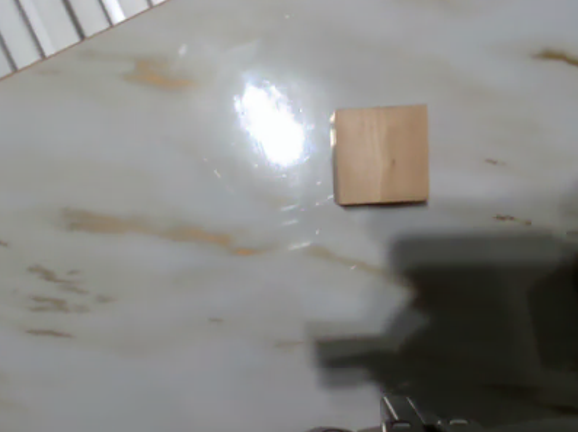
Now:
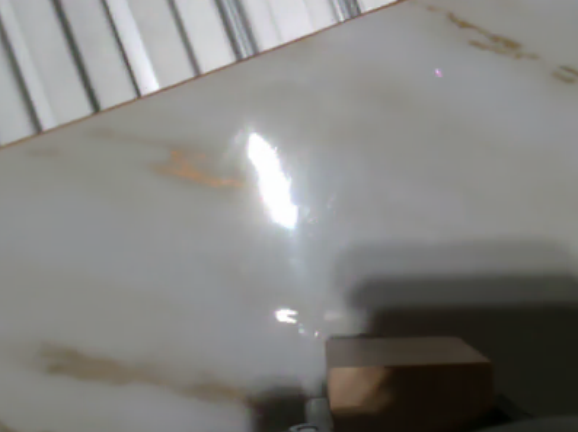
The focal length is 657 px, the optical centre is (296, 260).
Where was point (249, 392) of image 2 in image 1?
[211, 232]
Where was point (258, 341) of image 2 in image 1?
[214, 196]
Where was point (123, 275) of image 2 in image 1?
[114, 157]
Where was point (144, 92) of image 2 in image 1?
[115, 22]
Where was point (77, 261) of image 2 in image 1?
[82, 149]
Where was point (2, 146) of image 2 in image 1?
[19, 69]
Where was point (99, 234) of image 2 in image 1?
[95, 129]
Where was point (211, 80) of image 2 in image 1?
[162, 10]
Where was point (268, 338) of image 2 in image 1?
[221, 193]
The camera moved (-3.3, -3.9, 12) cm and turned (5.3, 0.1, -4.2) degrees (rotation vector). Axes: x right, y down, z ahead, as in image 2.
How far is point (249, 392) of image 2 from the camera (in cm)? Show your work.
In image 1: (211, 232)
Lens distortion: small
Without the rotation = (211, 232) rotated by (-5.3, -0.1, 4.2) degrees = (210, 287)
Shift in y = 287 − 392 = -105 px
Pixels from centre = 287 − 260 = 27 px
Depth = (focal length × move down − pixels from centre × move ahead) / shift = (657 × (-3.9) − 27 × 12) / (-105) = (-2562.3 − 324) / (-105) = -2886.3 / (-105) = 27.5 cm
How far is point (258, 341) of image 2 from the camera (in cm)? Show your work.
In image 1: (214, 196)
Lens distortion: small
Without the rotation = (214, 196) rotated by (-5.3, -0.1, 4.2) degrees = (216, 251)
Shift in y = 251 − 341 = -90 px
Pixels from centre = 251 − 260 = -9 px
Depth = (focal length × move down − pixels from centre × move ahead) / shift = (657 × (-3.9) − (-9) × 12) / (-90) = (-2562.3 − (-108)) / (-90) = -2454.3 / (-90) = 27.3 cm
